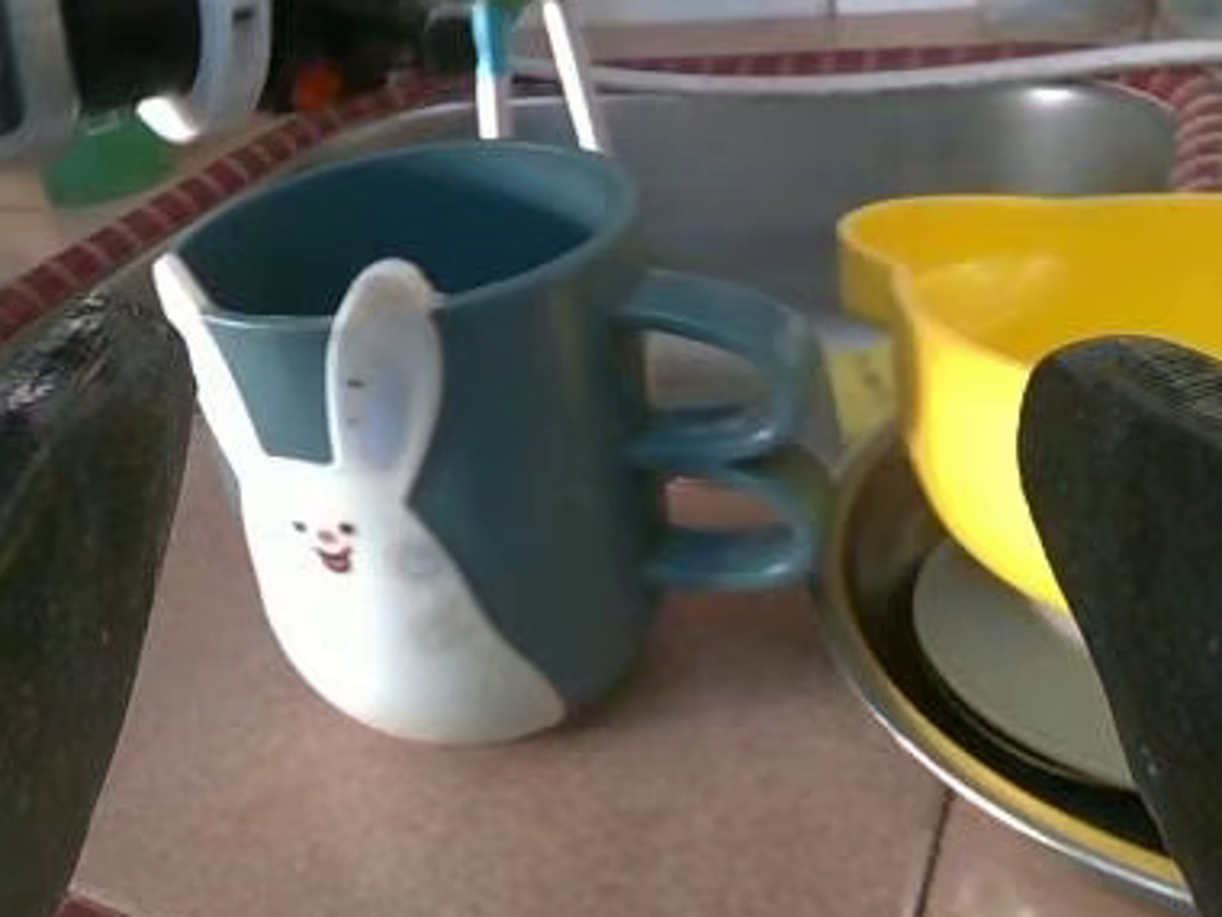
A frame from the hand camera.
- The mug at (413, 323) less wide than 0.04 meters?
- nope
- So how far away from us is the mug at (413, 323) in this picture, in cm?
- 18.4 centimeters.
